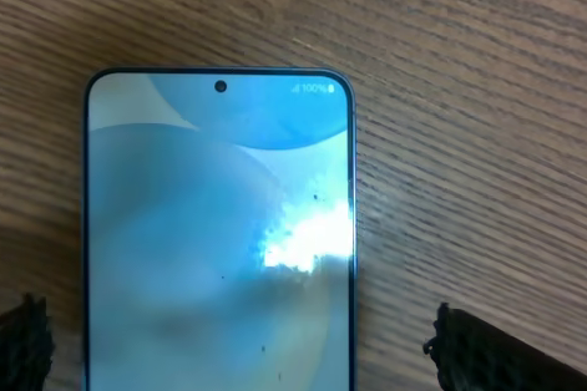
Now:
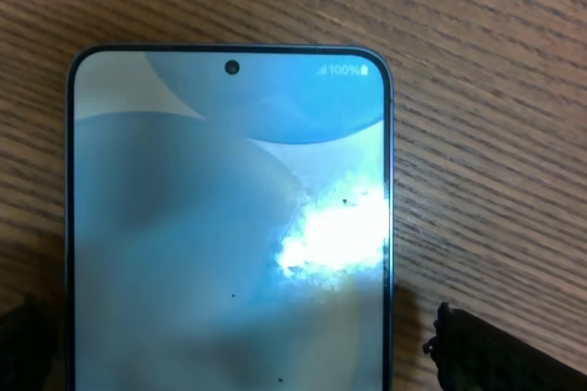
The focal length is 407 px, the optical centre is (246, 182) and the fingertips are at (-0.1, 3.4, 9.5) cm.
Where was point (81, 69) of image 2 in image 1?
[95, 87]
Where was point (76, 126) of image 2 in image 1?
[91, 136]
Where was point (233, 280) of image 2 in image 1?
[218, 263]
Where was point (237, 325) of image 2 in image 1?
[225, 299]
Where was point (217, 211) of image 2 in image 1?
[209, 205]
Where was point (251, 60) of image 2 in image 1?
[236, 80]
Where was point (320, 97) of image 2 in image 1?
[294, 111]
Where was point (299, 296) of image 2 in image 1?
[278, 277]
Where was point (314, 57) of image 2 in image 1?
[289, 78]
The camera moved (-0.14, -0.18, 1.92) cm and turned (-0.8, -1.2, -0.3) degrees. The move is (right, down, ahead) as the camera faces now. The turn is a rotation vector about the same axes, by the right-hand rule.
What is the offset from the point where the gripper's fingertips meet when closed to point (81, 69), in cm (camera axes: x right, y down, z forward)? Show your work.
In image 1: (95, 87)
Lens distortion: small
Corrected for the turn = (95, 87) rotated by (0.8, 1.2, 0.3) degrees = (105, 81)
Parallax in x = 105 - 81 = 24 px
Pixels from centre = 105 - 246 = -141 px
Depth = (focal length * move right - pixels from centre * move ahead) / parallax = (407 * (-0.14) - (-141) * 1.92) / 24 = (-56.98 - (-270.72)) / 24 = 213.74 / 24 = 8.9 cm
Right of the camera = (x - centre x) * depth / focal length = (81 - 246) * 8.9 / 407 = -3.6 cm
Down from the camera = (y - centre y) * depth / focal length = (69 - 182) * 8.9 / 407 = -2.5 cm
Offset = (right, down, depth) - fingertips = (-3.6, -2.5, 8.9) - (-0.1, 3.4, 9.5) = (-3.5, -5.9, -0.6) cm
Would closing now pinch that exact spot? no
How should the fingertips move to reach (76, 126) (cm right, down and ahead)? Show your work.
In image 1: (91, 136)
Lens distortion: small
Corrected for the turn = (91, 136) rotated by (0.8, 1.2, 0.3) degrees = (101, 130)
Parallax in x = 101 - 76 = 25 px
Pixels from centre = 101 - 246 = -145 px
Depth = (focal length * move right - pixels from centre * move ahead) / parallax = (407 * (-0.14) - (-145) * 1.92) / 25 = (-56.98 - (-278.4)) / 25 = 221.42 / 25 = 8.9 cm
Right of the camera = (x - centre x) * depth / focal length = (76 - 246) * 8.9 / 407 = -3.7 cm
Down from the camera = (y - centre y) * depth / focal length = (126 - 182) * 8.9 / 407 = -1.2 cm
Offset = (right, down, depth) - fingertips = (-3.7, -1.2, 8.9) - (-0.1, 3.4, 9.5) = (-3.6, -4.6, -0.6) cm
Would closing now pinch that exact spot? no
